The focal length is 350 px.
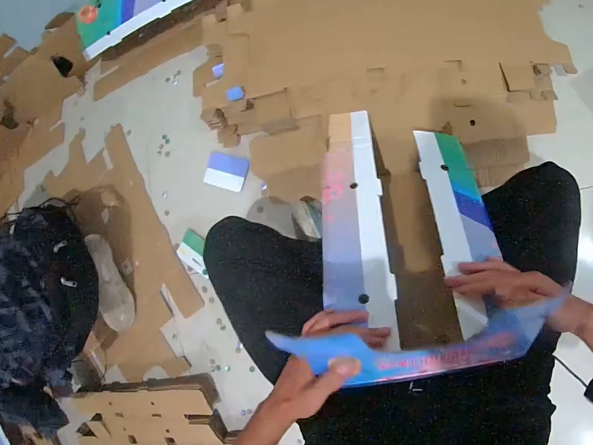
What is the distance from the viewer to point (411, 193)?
632 mm

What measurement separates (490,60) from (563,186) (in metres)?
0.343

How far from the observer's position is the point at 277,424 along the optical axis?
13.55 inches

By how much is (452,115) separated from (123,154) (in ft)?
2.995

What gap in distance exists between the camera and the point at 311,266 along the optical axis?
1.949ft

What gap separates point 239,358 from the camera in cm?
82.4

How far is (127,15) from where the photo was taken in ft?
2.481

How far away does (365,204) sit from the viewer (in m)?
0.527

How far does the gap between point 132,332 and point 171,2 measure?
0.905 metres

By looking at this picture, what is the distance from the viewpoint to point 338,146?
0.625 meters

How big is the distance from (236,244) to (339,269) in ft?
0.709

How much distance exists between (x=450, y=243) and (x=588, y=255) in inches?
24.08

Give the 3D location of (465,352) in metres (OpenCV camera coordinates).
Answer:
(0.175, 0.141, 0.318)

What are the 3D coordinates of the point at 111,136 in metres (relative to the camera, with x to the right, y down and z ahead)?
(-0.606, -0.267, 0.966)

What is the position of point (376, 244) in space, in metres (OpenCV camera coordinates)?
(0.114, 0.031, 0.480)

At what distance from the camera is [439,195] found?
47.3 cm

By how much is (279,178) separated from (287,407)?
0.544 m

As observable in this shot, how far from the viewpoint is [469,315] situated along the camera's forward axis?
13.32 inches
